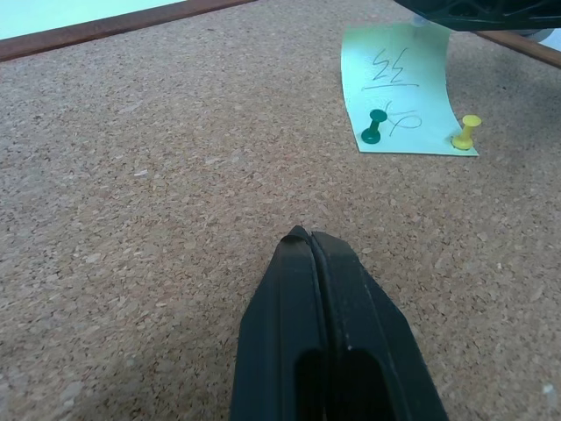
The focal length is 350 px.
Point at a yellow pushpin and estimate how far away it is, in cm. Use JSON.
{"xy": [468, 132], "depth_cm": 14.1}
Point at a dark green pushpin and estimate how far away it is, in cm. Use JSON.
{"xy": [374, 126], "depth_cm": 13.8}
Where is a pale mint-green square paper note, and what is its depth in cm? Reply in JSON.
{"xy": [397, 89], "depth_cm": 17.3}
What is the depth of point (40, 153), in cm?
12.7
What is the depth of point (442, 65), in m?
0.18
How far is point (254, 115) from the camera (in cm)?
15.1
